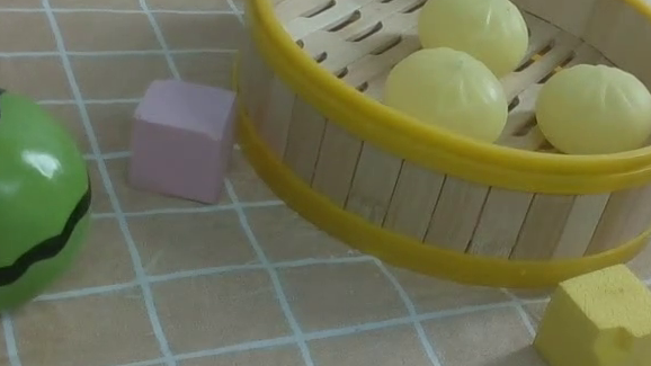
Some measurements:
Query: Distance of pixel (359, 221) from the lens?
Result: About 42 centimetres.
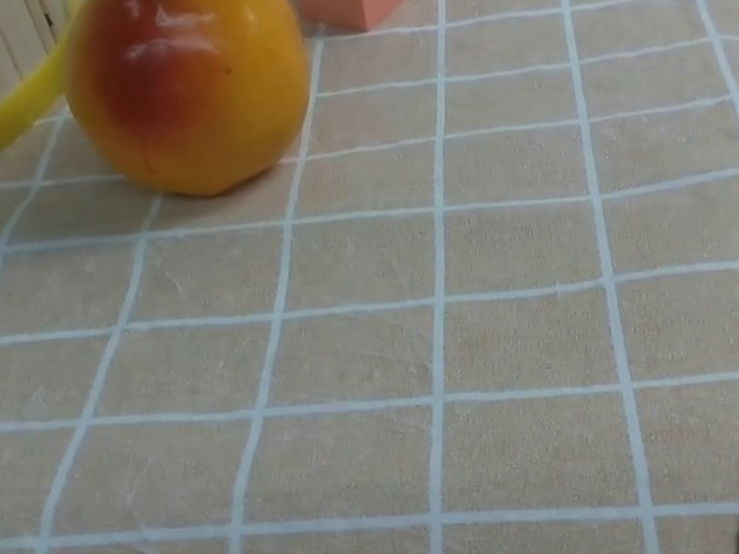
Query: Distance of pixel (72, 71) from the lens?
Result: About 34 centimetres.
